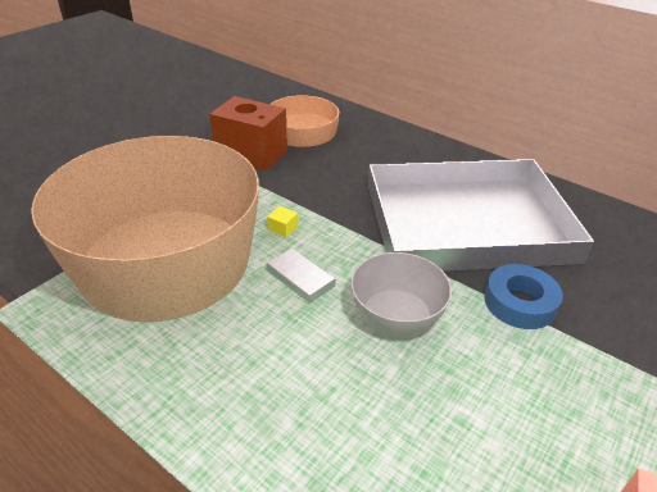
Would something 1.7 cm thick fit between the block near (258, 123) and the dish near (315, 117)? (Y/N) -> N
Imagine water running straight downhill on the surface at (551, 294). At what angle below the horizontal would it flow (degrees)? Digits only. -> 1
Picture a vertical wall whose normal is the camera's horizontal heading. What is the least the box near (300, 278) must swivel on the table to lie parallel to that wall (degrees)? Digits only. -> 46
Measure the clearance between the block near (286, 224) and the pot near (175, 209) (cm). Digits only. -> 2.3
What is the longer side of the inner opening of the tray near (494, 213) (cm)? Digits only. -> 18.7
